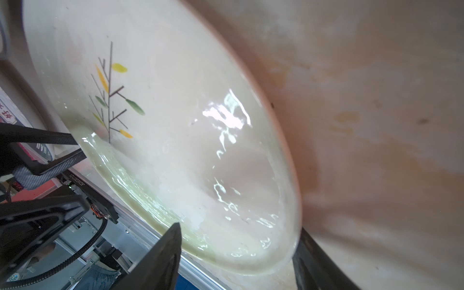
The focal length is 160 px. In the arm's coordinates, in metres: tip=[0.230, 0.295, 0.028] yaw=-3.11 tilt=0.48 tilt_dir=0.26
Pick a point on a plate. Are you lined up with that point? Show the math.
Plate: pixel (162, 106)
Going straight down, the gripper lands at: (241, 215)
Error right in the image ≈ -0.041 m
Error up in the image ≈ 0.064 m
Image right, in the arm's axes = (cos(yaw), sin(yaw)) = (cos(-3.11), sin(-3.11)) = (-1.000, -0.032)
Image up, in the arm's axes = (-sin(yaw), cos(yaw)) = (0.032, -1.000)
Move = error right * image right + error up * image up = -0.041 * (-1.000, -0.032) + 0.064 * (0.032, -1.000) = (0.043, -0.063) m
Target = tip + move = (0.230, 0.295) + (0.043, -0.063) = (0.273, 0.232) m
Length of the move = sqrt(0.043^2 + (-0.063)^2) = 0.076 m
Lined up (within 0.02 m)? 0.076 >= 0.02, so no
